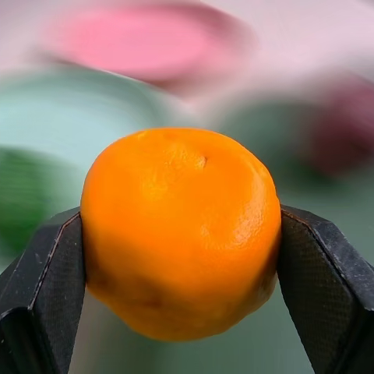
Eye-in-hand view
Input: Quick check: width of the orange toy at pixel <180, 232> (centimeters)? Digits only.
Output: 5.5
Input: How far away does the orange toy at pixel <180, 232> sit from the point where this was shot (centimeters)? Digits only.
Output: 7.7
